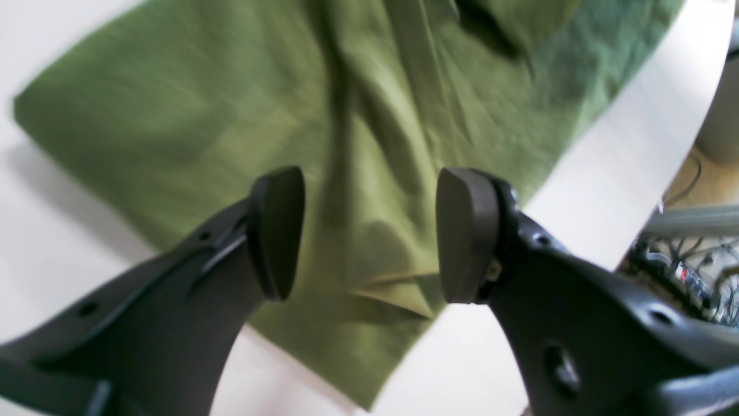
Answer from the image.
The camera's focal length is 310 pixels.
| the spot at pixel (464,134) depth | 18.6 centimetres |
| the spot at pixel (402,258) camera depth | 16.7 centimetres |
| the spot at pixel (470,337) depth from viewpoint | 18.2 centimetres |
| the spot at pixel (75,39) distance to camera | 15.3 centimetres |
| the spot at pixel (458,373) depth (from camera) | 17.9 centimetres |
